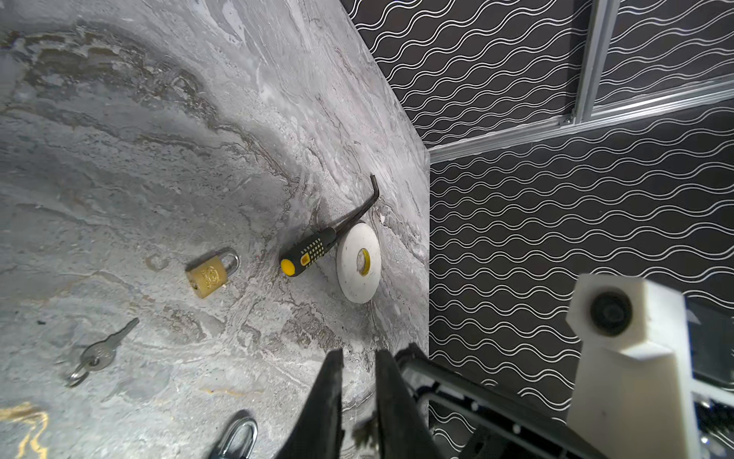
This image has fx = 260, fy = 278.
With equal real widths, which would appear narrower in the image: the tape roll at [358, 251] or the brass padlock at [210, 274]? the tape roll
If you cut out the brass padlock at [210, 274] and the tape roll at [358, 251] and pasted them in a row reversing their left-to-right order, which would be leftmost, the tape roll at [358, 251] or the brass padlock at [210, 274]? the tape roll
A laser rangefinder at the camera fires one pulse that strikes both the brass padlock at [210, 274] and the tape roll at [358, 251]. Does the reflection off the brass padlock at [210, 274] come back earlier? yes
Is the brass padlock at [210, 274] less or more of a hazard to an arm working on the right side of the view than to one on the left? less
